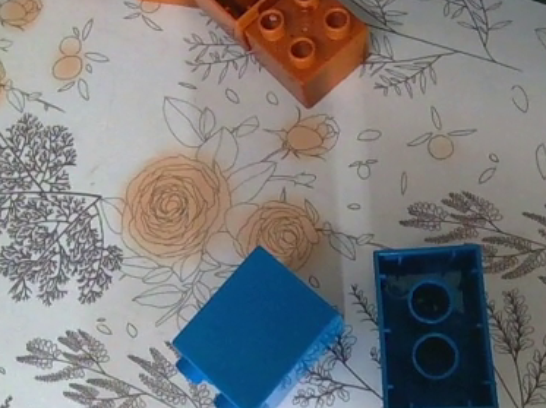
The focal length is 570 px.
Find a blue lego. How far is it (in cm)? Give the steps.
Pixel: (429, 290)
Edges: (382, 334), (488, 326)
Size in pixels = sqrt((488 - 382)**2 + (334 - 326)**2) = 106 px
True size ~ 3.0 cm
Depth = focal length * true size / size in pixels = 570 * 3.0 / 106 = 16.1 cm
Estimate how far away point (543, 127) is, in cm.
20.0
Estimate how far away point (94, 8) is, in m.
0.237
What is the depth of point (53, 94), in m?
0.228
